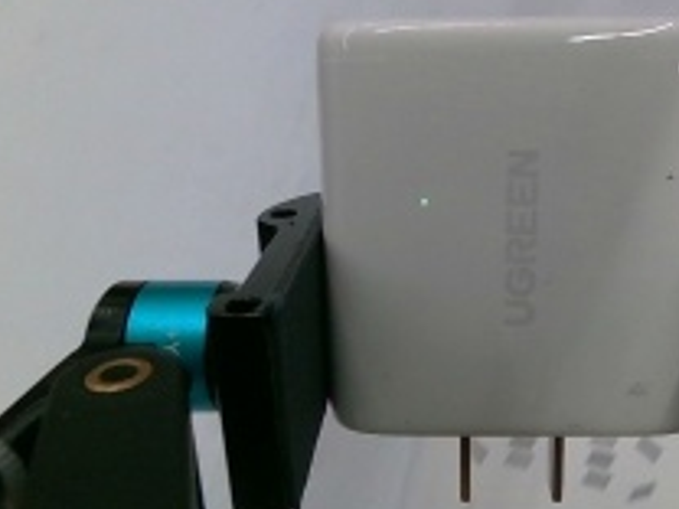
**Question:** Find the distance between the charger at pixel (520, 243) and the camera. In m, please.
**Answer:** Approximately 0.086 metres.

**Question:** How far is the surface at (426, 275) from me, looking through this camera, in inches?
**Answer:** Approximately 3.5 inches.

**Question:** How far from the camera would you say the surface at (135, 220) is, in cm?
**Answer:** Approximately 31.8 centimetres.

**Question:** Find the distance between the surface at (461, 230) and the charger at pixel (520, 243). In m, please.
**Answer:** Approximately 0.008 metres.

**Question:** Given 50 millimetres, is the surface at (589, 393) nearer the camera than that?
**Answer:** No.

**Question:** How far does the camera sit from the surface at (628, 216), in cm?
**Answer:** Approximately 8.3 centimetres.

